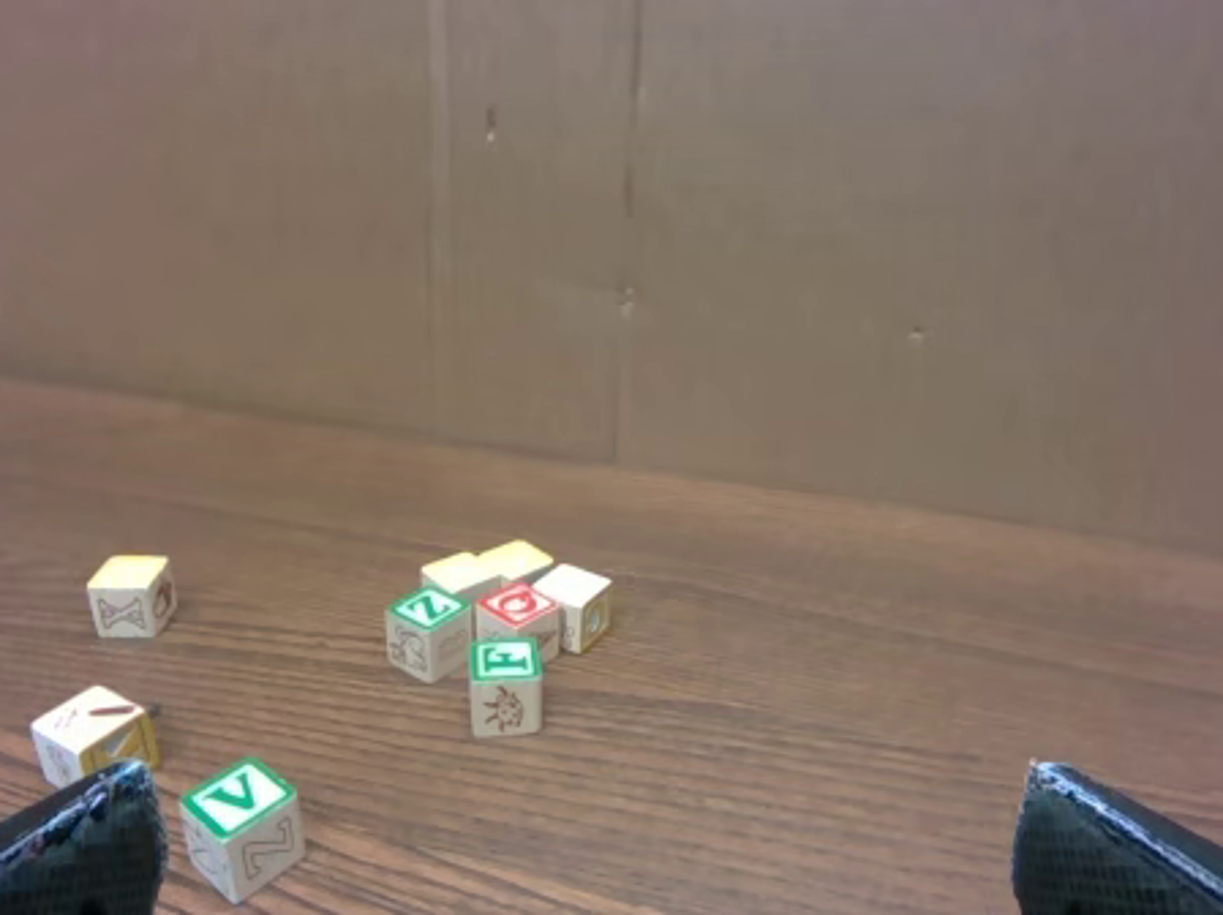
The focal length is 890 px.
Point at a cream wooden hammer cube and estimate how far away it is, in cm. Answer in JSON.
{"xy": [134, 597], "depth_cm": 43.3}
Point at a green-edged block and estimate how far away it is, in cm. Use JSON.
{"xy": [243, 791], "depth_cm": 31.0}
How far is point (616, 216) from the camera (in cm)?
59.1
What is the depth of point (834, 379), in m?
0.588
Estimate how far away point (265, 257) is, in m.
0.688
